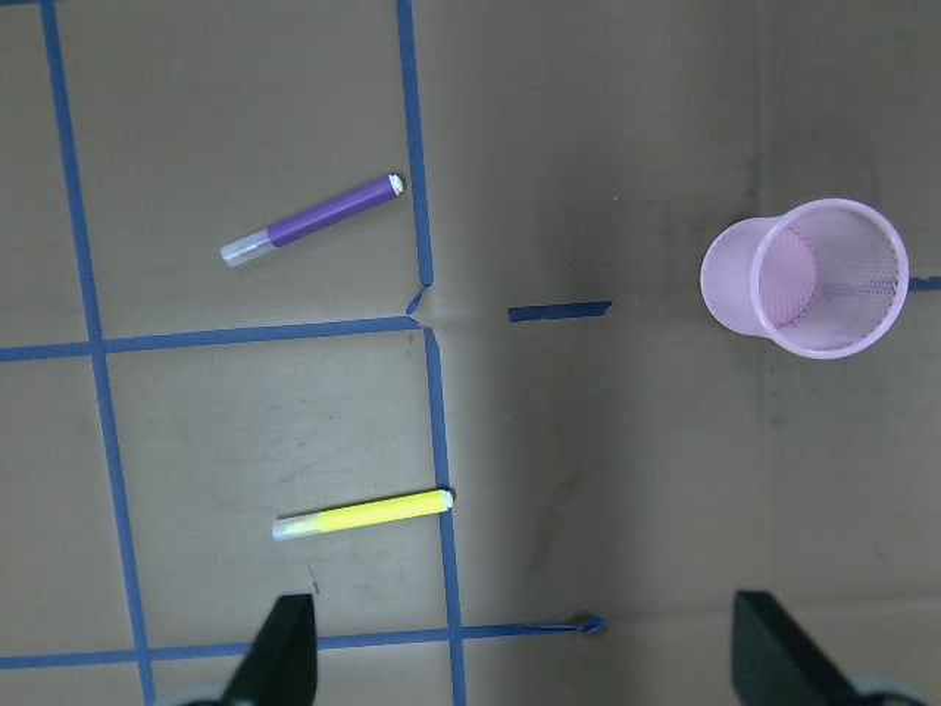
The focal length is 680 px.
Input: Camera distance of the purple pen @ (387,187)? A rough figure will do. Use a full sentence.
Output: The distance between the camera and the purple pen @ (387,187) comes out to 46cm.
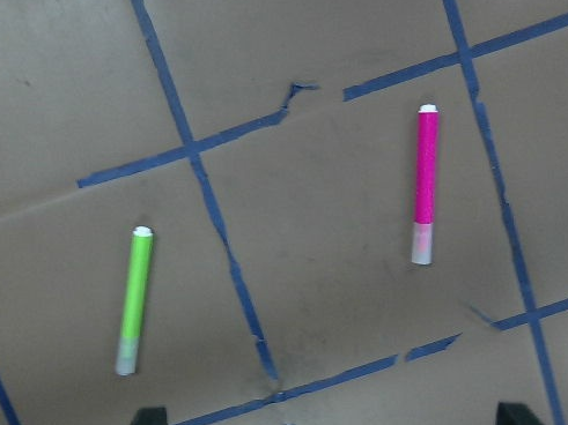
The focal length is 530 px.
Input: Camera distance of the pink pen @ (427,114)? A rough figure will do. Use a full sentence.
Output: The distance between the camera and the pink pen @ (427,114) comes out to 44cm.
